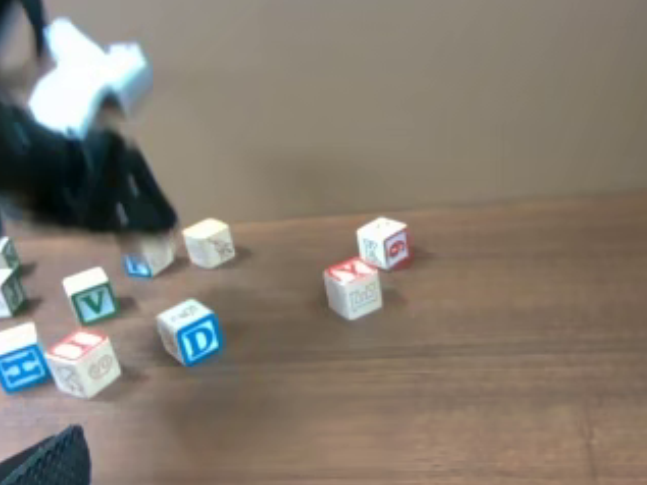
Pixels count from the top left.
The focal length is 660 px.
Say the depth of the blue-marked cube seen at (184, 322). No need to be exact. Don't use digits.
seventeen inches
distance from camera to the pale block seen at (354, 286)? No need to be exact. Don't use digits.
eighteen inches
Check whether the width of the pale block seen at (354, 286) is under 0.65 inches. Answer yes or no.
no
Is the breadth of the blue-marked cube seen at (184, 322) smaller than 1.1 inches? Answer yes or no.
no
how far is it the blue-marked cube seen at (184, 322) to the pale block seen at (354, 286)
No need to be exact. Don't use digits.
five inches
